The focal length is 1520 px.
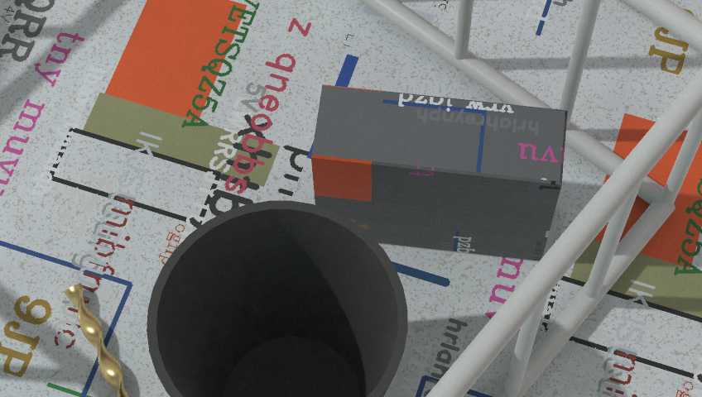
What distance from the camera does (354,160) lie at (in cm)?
51.5

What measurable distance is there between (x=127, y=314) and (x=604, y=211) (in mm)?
202

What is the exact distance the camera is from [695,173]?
0.59 meters

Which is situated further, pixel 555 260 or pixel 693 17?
pixel 693 17

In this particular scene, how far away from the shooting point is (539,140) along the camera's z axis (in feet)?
1.70

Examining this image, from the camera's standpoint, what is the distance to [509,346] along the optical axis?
560 mm

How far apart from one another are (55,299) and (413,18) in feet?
0.59

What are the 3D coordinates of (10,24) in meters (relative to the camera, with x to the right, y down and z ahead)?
(-0.139, -0.071, 0.620)

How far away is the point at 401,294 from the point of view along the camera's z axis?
471 mm

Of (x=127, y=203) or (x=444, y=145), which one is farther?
(x=127, y=203)

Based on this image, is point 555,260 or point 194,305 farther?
point 194,305

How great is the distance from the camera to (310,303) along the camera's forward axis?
535mm

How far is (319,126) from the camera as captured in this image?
1.706ft

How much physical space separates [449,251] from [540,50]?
95mm

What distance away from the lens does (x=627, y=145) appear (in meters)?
0.59

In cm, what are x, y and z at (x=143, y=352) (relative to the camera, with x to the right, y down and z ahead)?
(-7.7, 5.7, 56.1)

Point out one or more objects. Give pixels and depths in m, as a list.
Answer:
- box [439, 169]: 0.513 m

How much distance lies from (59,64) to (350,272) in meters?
0.18
